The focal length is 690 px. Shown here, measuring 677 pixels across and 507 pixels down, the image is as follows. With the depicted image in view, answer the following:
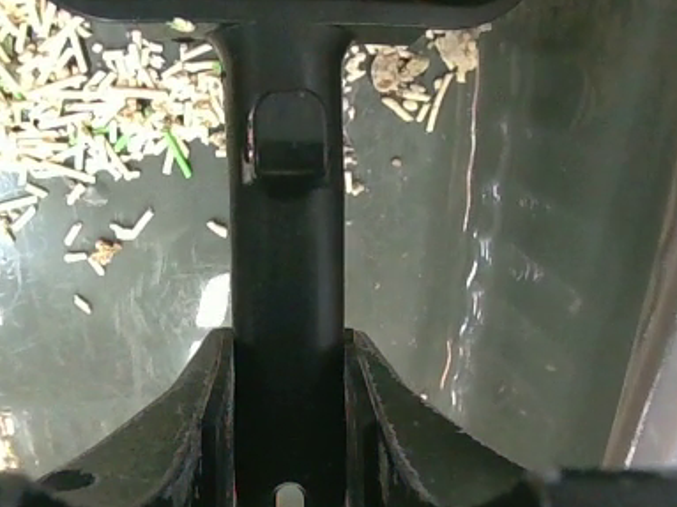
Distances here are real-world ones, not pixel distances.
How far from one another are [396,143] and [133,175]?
2.81 inches

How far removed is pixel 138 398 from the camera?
207mm

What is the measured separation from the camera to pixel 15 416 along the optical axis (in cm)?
20.1

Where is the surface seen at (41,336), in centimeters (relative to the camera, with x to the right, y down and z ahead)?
(-8.5, 2.4, 19.2)

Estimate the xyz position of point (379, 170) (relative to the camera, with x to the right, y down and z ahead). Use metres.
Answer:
(0.011, -0.023, 0.194)

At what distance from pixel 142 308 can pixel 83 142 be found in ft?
0.166

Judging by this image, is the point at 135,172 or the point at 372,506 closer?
the point at 372,506

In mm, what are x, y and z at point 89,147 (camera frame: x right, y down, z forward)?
(-63, -27, 172)

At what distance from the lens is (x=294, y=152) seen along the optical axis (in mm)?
129

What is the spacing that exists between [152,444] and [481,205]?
13.9 cm

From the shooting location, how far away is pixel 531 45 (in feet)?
0.588

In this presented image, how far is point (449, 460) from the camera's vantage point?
8.4cm

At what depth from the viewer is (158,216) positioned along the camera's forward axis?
0.605 feet

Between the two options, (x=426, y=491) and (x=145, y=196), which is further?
(x=145, y=196)

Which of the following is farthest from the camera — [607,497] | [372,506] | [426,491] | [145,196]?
[145,196]

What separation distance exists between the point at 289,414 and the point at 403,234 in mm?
89

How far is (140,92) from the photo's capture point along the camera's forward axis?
0.551ft

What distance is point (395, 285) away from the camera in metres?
0.210

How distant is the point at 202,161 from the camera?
18.1 centimetres

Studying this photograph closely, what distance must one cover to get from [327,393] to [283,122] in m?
0.051

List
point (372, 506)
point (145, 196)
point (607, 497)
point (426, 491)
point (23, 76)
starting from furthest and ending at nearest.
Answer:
1. point (145, 196)
2. point (23, 76)
3. point (372, 506)
4. point (426, 491)
5. point (607, 497)

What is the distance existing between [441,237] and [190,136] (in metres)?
0.079

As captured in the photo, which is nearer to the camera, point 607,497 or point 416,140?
point 607,497
